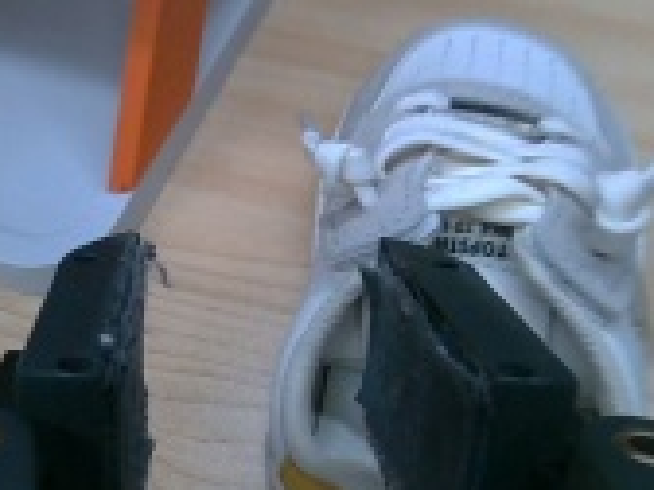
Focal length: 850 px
[request] Estimate the camera's range to the point at <235, 285>. (Unit: cm)
[reply] 21.4 cm
[request] Estimate the camera's range to the point at <5, 79>. (Unit: cm)
[reply] 24.3 cm
[request] Estimate the camera's range to the point at <297, 118>. (Unit: cm)
[reply] 24.8 cm
[request] Estimate the camera's range to the point at <554, 414>. (Unit: cm)
[reply] 7.6 cm
[request] Estimate the camera's range to the point at <212, 301>. (Unit: cm)
[reply] 21.1 cm
